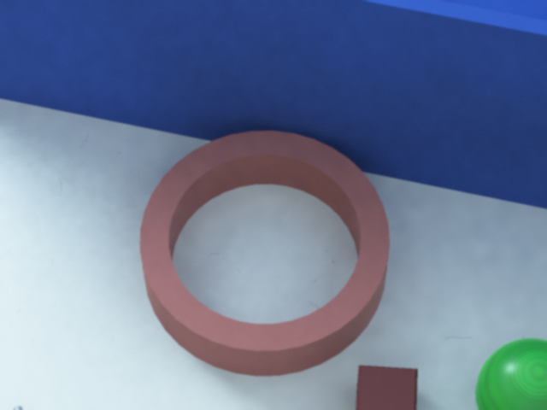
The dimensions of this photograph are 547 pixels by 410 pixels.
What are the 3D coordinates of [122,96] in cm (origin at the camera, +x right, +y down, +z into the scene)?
(-6.3, -4.5, 72.7)

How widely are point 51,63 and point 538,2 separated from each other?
218 mm

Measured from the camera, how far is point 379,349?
69.4 centimetres

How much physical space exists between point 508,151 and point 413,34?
7.9 cm

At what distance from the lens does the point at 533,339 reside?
0.658 metres

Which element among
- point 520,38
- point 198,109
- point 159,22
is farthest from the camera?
point 198,109

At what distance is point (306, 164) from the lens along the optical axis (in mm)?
709

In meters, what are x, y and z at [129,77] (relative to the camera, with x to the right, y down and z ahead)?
(-0.059, -0.052, 0.712)

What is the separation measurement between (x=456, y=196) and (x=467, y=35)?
0.364 feet

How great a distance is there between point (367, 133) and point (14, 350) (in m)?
0.166

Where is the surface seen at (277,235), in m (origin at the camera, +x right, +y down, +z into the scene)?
(0.002, 0.012, 0.719)

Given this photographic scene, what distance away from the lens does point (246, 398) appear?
2.243ft

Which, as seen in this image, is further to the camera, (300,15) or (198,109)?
(198,109)

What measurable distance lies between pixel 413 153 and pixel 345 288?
0.224 ft

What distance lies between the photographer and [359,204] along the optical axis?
69.9 cm

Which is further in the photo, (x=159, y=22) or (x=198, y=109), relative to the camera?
(x=198, y=109)

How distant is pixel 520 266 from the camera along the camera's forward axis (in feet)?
2.336

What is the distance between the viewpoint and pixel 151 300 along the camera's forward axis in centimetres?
69.5

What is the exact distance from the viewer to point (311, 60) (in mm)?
671

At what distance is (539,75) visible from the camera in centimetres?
64.4

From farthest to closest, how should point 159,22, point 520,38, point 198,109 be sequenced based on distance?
point 198,109
point 159,22
point 520,38

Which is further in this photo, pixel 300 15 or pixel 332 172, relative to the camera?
pixel 332 172

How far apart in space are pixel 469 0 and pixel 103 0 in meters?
0.184
